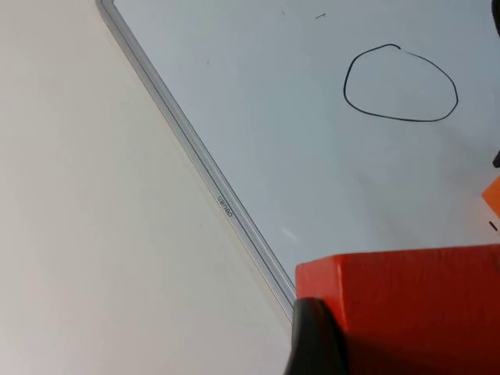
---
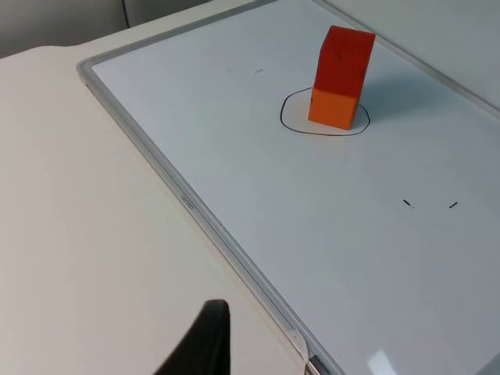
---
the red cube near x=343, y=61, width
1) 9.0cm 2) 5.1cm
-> 2
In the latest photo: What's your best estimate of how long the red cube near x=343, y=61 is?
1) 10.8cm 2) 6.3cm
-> 1
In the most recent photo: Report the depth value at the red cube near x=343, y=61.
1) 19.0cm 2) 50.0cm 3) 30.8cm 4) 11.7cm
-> 2
